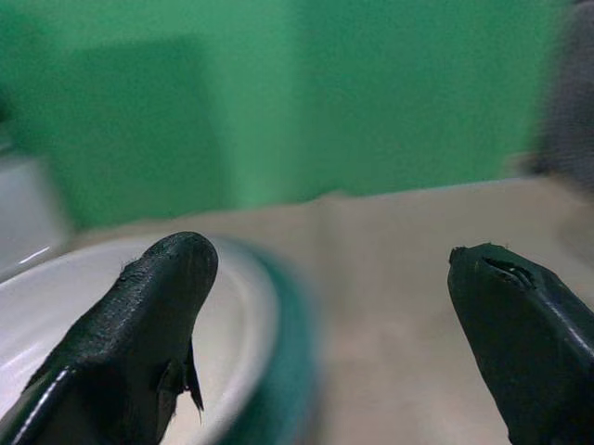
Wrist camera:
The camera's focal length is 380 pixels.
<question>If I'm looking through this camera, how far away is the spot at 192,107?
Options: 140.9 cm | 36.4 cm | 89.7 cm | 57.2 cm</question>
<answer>36.4 cm</answer>
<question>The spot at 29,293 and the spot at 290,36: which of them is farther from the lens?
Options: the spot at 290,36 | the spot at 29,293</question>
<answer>the spot at 290,36</answer>
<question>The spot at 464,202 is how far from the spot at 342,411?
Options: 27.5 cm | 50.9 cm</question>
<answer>27.5 cm</answer>
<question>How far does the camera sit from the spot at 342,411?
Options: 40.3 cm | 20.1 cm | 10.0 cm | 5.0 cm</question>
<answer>20.1 cm</answer>
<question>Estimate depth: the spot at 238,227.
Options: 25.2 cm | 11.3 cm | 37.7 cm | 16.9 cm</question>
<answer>37.7 cm</answer>
